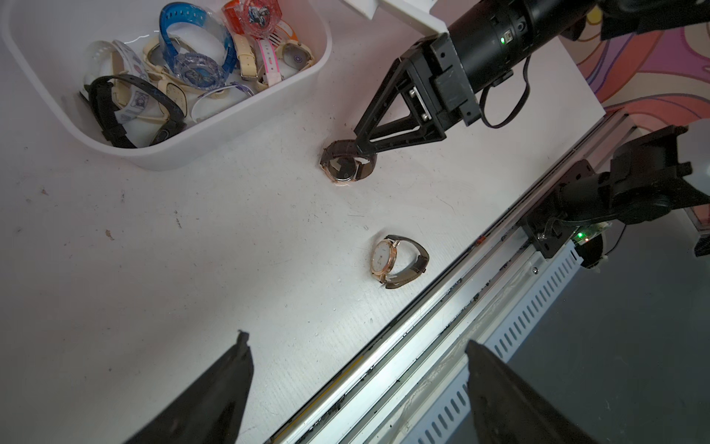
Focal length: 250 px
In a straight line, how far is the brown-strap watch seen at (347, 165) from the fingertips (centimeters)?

It measures 21.3 centimeters.

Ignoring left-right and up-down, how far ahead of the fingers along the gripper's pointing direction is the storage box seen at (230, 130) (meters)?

Roughly 0.197 meters.

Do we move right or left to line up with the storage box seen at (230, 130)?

Left for the storage box seen at (230, 130).

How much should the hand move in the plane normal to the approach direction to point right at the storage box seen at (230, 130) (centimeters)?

Move the gripper 12.5 centimeters to the left and 4.9 centimeters up.

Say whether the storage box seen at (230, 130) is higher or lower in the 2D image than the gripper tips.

The storage box seen at (230, 130) is higher in the 2D image.

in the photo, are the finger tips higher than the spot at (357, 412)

Yes.

